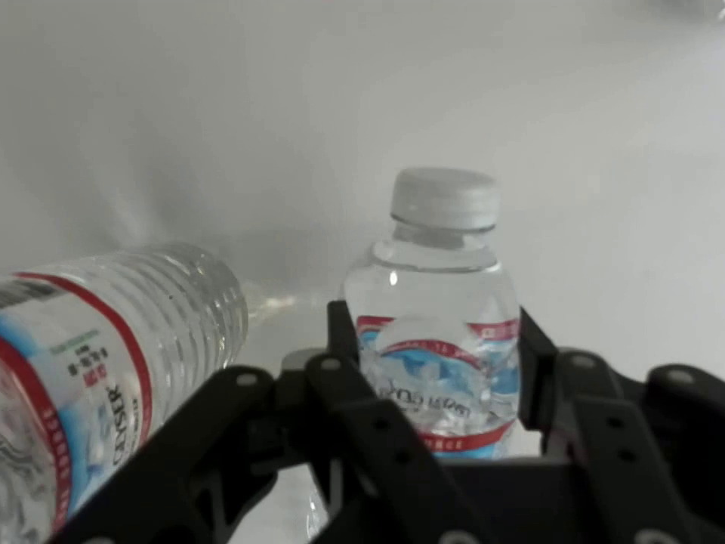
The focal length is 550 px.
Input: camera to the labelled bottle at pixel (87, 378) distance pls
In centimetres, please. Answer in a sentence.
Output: The labelled bottle at pixel (87, 378) lies at roughly 12.3 cm from the camera.
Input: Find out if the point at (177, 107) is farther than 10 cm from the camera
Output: yes
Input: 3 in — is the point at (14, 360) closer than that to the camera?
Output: no
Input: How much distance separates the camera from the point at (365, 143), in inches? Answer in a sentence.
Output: The z-distance from the camera to the point at (365, 143) is 8.8 in.
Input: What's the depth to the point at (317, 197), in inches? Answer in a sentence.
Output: The point at (317, 197) appears at a camera distance of 9.1 in.
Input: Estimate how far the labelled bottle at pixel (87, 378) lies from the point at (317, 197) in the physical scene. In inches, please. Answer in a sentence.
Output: In the real scene, the point at (317, 197) and the labelled bottle at pixel (87, 378) are separated by 5.1 in, point to point.
